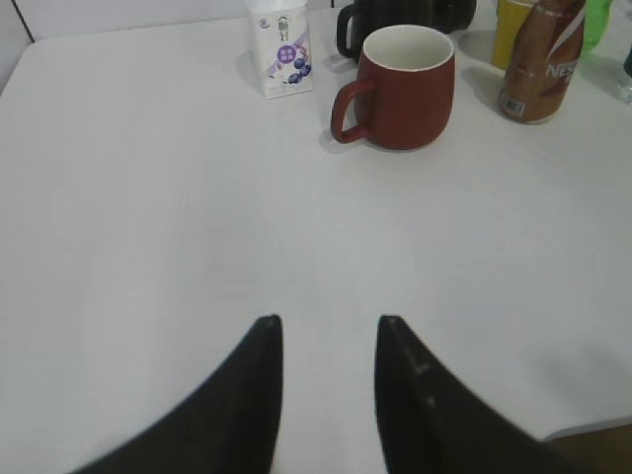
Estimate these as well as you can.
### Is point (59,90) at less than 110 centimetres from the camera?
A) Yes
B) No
A) Yes

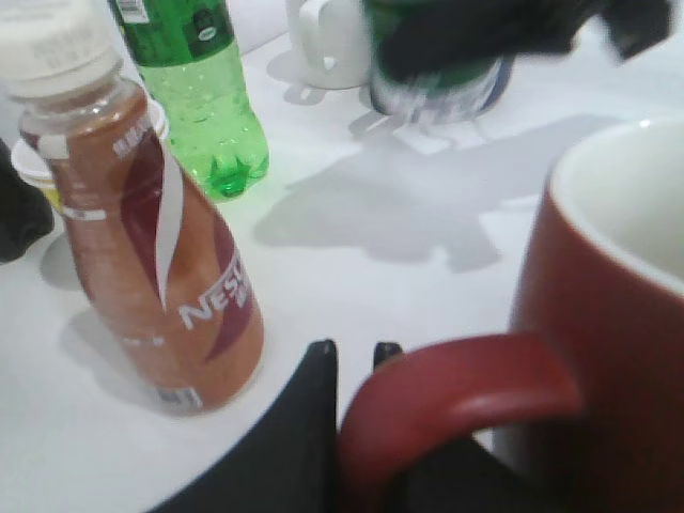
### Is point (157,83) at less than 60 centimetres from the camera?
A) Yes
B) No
A) Yes

